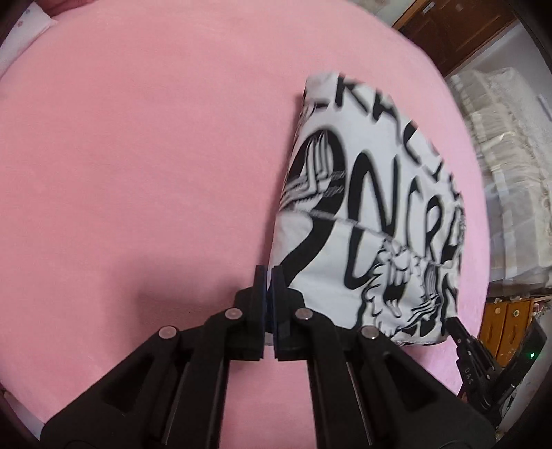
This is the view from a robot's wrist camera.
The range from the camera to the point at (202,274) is 0.209 m.
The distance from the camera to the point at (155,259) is 0.197 m.
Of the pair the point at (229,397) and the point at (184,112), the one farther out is the point at (184,112).
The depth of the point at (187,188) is 0.224 m.
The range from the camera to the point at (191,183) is 0.226 m.
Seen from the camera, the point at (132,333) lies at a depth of 0.170 m.
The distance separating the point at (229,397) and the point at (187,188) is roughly 0.247 m.
